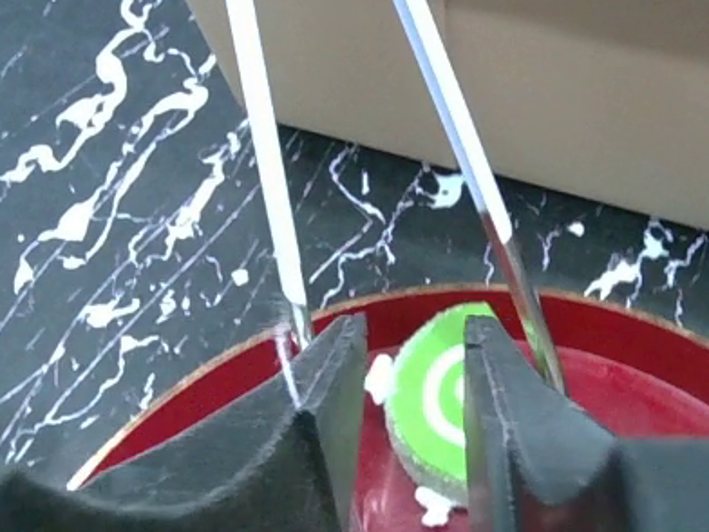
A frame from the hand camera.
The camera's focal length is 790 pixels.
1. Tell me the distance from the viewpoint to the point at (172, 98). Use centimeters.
Around 37.5 cm
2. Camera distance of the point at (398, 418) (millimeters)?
Around 244 mm
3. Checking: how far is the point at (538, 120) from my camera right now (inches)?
Around 10.4 in
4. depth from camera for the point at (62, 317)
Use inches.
Around 12.8 in
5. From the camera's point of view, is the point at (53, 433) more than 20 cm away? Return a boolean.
True
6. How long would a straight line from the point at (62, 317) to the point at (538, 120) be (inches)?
Around 7.9 in
